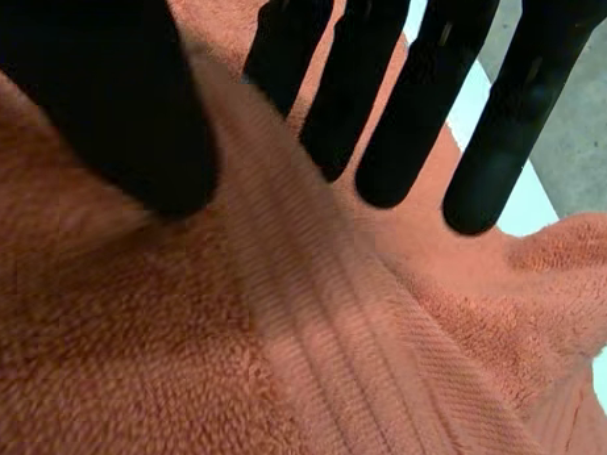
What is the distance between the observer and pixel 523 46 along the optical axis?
11.1 cm

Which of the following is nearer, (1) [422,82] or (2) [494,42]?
(1) [422,82]

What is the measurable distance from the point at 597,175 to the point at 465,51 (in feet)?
1.316

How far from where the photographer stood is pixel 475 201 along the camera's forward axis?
0.118 meters

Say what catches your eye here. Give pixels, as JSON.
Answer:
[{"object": "flat woven band", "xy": [378, 401]}]

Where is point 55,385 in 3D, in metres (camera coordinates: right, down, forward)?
(-0.044, 0.028, 0.093)

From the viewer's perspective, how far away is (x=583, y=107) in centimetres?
46.8

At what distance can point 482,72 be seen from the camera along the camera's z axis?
20.56 inches

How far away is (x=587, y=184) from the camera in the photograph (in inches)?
18.12

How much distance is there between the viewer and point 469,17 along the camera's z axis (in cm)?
11.7

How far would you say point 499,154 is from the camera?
0.382 feet

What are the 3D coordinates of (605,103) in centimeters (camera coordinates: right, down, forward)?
(26.9, -11.1, 45.7)

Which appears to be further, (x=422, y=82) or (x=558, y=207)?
(x=558, y=207)

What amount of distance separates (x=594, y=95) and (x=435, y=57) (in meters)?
0.421

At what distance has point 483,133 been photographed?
11.8 cm

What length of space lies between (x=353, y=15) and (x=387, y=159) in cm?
3.6
